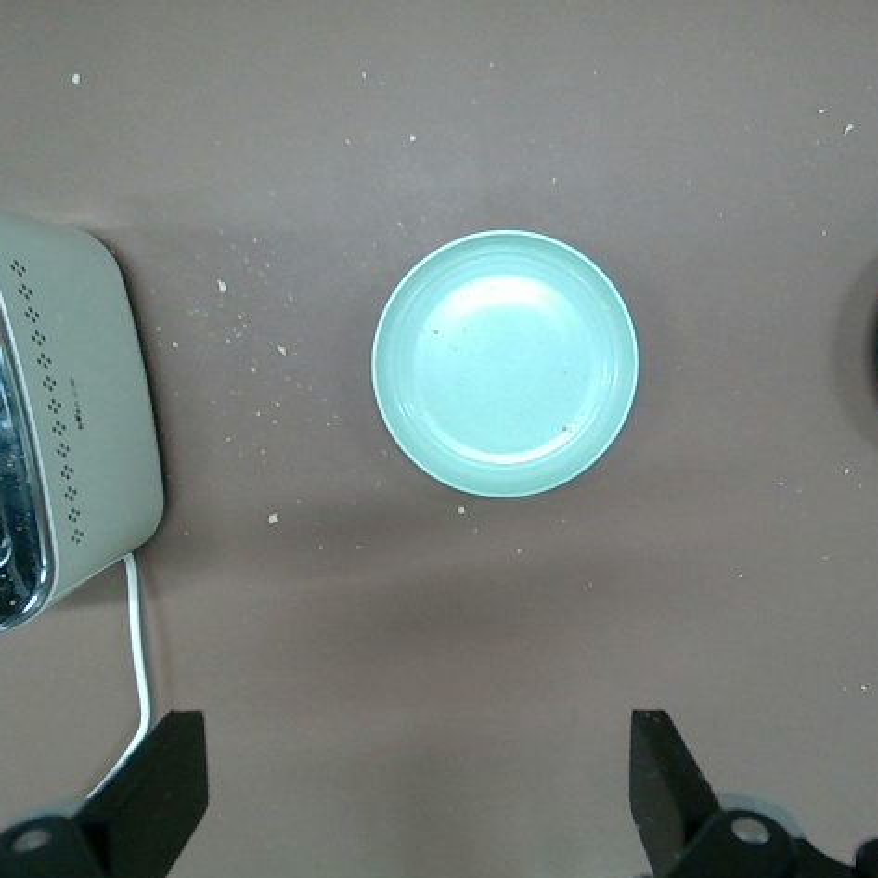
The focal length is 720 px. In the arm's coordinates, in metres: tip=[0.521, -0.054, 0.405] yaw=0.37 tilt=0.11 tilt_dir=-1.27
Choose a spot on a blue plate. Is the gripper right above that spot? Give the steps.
Blue plate: pixel (503, 342)
Spot straight below the gripper: (457, 429)
Gap right in the picture ≈ 0.037 m
Gap up in the picture ≈ 0.066 m
Picture right, in the arm's axes = (cos(yaw), sin(yaw)) = (cos(0.37), sin(0.37)) = (0.932, 0.362)
Picture up, in the arm's axes = (-sin(yaw), cos(yaw)) = (-0.362, 0.932)
Move = gap right × picture right + gap up × picture up = 0.037 × (0.932, 0.362) + 0.066 × (-0.362, 0.932) = (0.011, 0.075) m
New position = tip + move = (0.521, -0.054) + (0.011, 0.075) = (0.532, 0.021) m
Length of the move = √(0.011² + 0.075²) = 0.076 m
Lined up (within 0.02 m)? 0.076 ≥ 0.02, so no
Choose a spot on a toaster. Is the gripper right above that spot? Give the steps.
Toaster: pixel (12, 450)
Spot straight below the gripper: (457, 429)
Gap right in the picture ≈ -0.236 m
Gap up in the picture ≈ 0.024 m, after correcting for the viewing angle (in raw pixels, the point is below the landing spot)
Picture right, in the arm's axes = (cos(yaw), sin(yaw)) = (cos(0.37), sin(0.37)) = (0.932, 0.362)
Picture up, in the arm's axes = (-sin(yaw), cos(yaw)) = (-0.362, 0.932)
Move = gap right × picture right + gap up × picture up = -0.236 × (0.932, 0.362) + 0.024 × (-0.362, 0.932) = (-0.229, -0.063) m
New position = tip + move = (0.521, -0.054) + (-0.229, -0.063) = (0.292, -0.117) m
Length of the move = √((-0.229)² + (-0.063)²) = 0.238 m
Lined up (within 0.02 m)? 0.238 ≥ 0.02, so no
